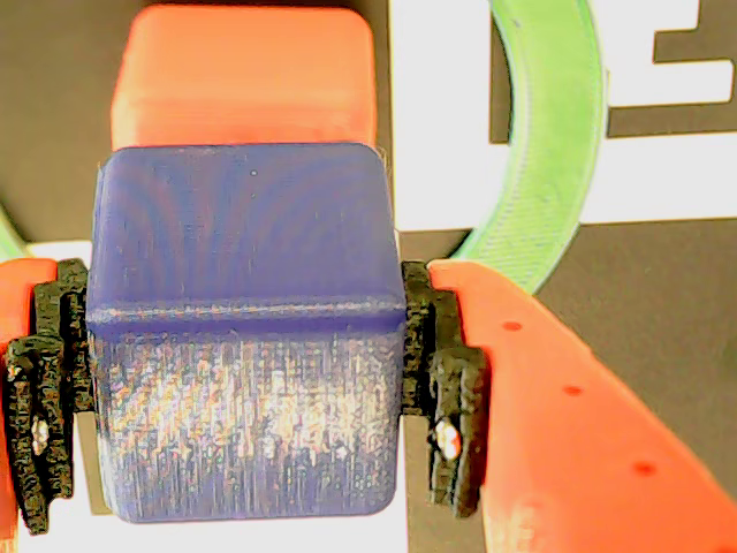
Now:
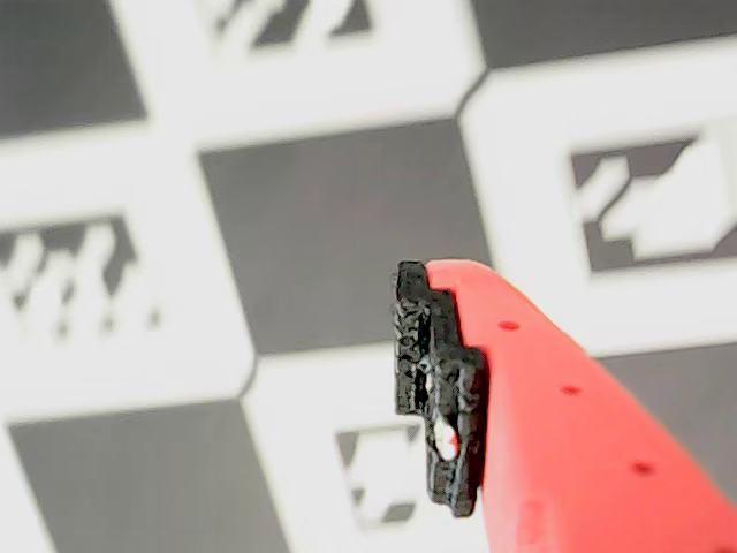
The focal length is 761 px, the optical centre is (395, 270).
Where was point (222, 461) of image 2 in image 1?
out of view
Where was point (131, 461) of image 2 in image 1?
out of view
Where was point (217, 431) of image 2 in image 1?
out of view
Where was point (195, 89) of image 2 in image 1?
out of view
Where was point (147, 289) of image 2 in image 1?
out of view
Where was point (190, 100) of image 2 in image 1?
out of view
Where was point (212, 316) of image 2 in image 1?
out of view
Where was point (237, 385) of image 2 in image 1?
out of view
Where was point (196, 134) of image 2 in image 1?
out of view
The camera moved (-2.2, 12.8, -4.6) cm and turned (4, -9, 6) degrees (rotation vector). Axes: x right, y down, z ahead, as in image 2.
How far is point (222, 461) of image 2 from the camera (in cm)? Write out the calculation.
Same point in image 1: out of view, so can't triangulate
Estimated depth ≈ 41.1 cm
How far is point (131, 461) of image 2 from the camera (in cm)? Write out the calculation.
Same point in image 1: out of view, so can't triangulate
Estimated depth ≈ 41.7 cm
